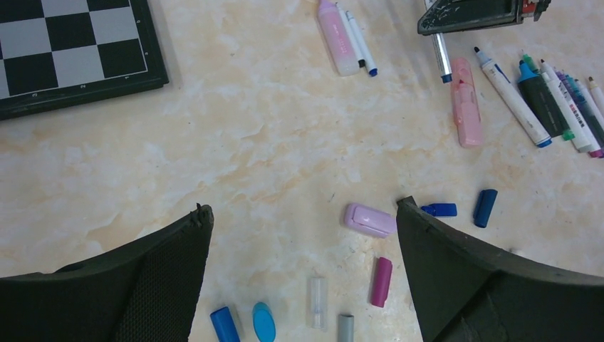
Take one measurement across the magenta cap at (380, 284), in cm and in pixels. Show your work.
Actual size ≈ 4.0 cm
Endpoints: (377, 306), (385, 259)
Size in the image = sqrt((385 - 377)^2 + (306 - 259)^2) = 48 px
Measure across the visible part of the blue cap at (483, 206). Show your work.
Actual size ≈ 4.1 cm
Endpoints: (477, 226), (489, 189)
Size in the image = sqrt((489 - 477)^2 + (226 - 189)^2) = 39 px
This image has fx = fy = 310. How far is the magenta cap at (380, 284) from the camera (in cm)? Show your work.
Distance from the camera = focal length * actual size / size in the image = 310 * 4.0 / 48 = 25.8 cm
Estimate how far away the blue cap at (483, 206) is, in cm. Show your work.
Distance from the camera = focal length * actual size / size in the image = 310 * 4.1 / 39 = 32.6 cm
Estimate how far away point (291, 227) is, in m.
0.280
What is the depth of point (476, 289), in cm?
8.1
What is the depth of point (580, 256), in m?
0.321
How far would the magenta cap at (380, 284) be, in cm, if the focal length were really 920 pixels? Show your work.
Distance from the camera = focal length * actual size / size in the image = 920 * 4.0 / 48 = 76.7 cm
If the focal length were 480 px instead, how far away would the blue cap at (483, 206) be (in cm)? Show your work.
Distance from the camera = focal length * actual size / size in the image = 480 * 4.1 / 39 = 50.5 cm
